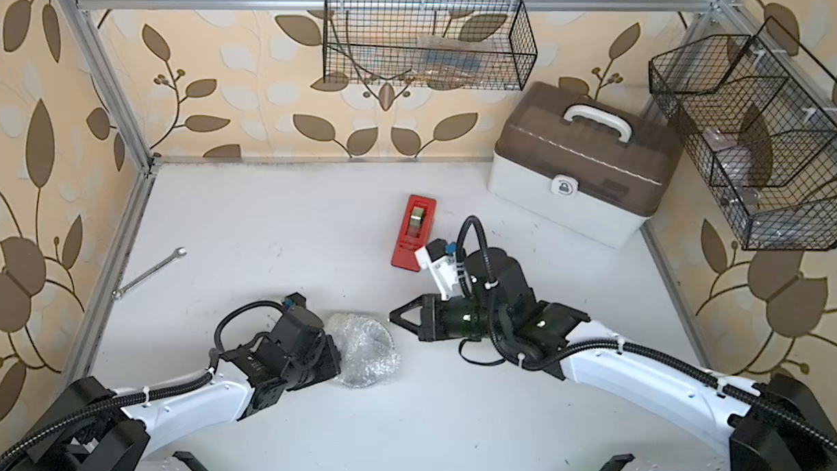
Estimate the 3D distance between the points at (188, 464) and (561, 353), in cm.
49.4
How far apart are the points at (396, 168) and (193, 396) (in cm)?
79.4
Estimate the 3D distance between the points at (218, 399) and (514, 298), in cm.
37.2
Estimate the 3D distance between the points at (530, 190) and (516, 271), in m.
0.443
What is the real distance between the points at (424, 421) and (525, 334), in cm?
32.1
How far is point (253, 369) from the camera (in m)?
0.647
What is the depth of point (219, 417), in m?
0.580
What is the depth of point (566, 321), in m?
0.605
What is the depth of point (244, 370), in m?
0.627
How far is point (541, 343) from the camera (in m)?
0.593
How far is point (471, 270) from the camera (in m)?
0.645
